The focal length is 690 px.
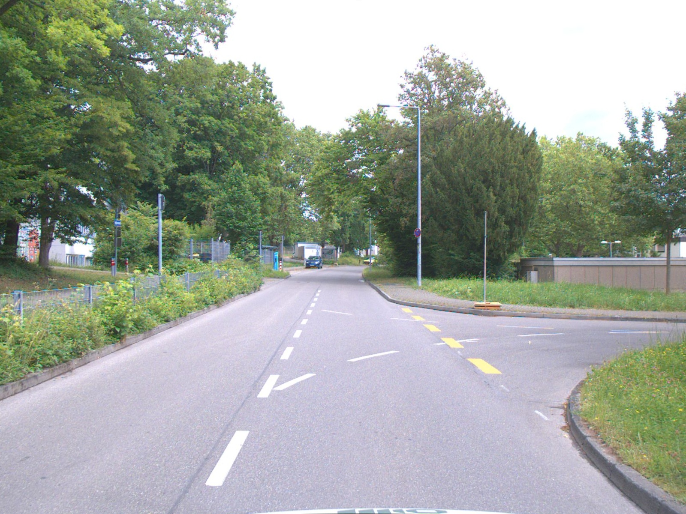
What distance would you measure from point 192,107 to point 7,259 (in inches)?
1636

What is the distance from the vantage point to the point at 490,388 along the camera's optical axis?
8.50m

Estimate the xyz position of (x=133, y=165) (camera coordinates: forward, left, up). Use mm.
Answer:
(25112, 7542, 3142)

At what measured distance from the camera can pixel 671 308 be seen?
2328 cm

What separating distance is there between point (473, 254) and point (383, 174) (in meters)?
10.4

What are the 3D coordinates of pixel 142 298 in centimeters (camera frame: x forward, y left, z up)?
(1334, 384, -76)

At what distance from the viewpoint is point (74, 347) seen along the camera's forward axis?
30.7 ft

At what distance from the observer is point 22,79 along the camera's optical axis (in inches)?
641

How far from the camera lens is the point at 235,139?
228 feet

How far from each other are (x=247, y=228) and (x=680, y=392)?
51787 millimetres

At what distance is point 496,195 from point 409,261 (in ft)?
46.5

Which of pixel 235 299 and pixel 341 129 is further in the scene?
pixel 341 129

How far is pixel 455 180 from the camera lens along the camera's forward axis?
35.4 meters

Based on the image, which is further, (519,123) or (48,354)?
(519,123)

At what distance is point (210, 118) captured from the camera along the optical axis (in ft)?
223

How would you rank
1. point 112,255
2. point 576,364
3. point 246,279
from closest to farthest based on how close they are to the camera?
point 576,364 → point 246,279 → point 112,255

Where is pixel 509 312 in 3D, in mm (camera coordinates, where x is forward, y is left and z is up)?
(21458, -5195, -1635)

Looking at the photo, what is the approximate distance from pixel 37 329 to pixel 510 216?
27.8 metres

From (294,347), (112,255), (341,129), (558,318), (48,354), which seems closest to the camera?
(48,354)

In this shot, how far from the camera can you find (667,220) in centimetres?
2571

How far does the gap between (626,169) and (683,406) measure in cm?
2278

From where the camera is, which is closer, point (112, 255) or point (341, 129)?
point (112, 255)

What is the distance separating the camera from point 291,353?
1137 cm
